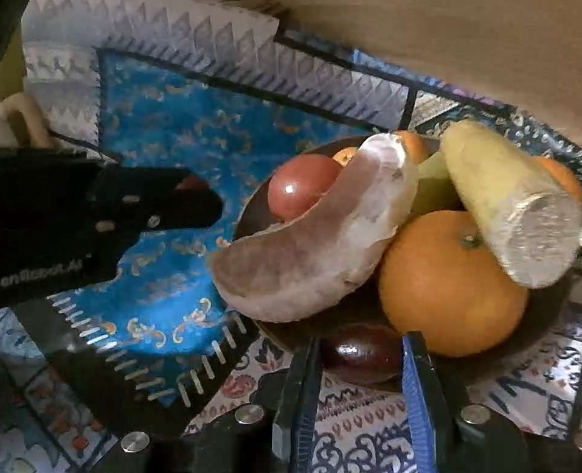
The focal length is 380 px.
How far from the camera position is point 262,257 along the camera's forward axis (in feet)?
0.558

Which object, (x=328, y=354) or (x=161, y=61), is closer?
(x=328, y=354)

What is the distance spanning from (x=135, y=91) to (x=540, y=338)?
339 mm

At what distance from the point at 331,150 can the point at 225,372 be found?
166 millimetres

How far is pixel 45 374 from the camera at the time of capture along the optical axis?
0.600ft

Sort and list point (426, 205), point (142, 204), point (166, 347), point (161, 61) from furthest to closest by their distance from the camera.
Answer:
point (161, 61), point (166, 347), point (426, 205), point (142, 204)

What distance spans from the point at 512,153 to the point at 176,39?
0.800ft

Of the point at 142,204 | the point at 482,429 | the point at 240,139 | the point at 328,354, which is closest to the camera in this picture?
the point at 482,429

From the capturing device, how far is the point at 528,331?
14.6 centimetres

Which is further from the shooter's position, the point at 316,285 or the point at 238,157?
the point at 238,157

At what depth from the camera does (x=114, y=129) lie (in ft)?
1.068

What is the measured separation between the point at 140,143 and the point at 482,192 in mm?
306

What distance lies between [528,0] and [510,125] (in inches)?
3.99

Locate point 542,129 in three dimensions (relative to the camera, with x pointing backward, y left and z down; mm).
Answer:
(-225, -182, -82)

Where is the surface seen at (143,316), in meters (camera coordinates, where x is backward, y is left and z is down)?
(-0.214, 0.091, 0.047)

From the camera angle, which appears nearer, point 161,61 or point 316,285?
point 316,285

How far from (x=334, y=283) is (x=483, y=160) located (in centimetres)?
7.7

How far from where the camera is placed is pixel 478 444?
6.0 centimetres

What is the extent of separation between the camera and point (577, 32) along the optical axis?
17.2cm

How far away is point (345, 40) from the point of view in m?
0.300

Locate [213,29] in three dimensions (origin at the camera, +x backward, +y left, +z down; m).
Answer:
(-0.250, 0.064, -0.154)

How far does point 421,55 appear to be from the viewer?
0.875 ft

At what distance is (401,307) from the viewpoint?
5.68 inches
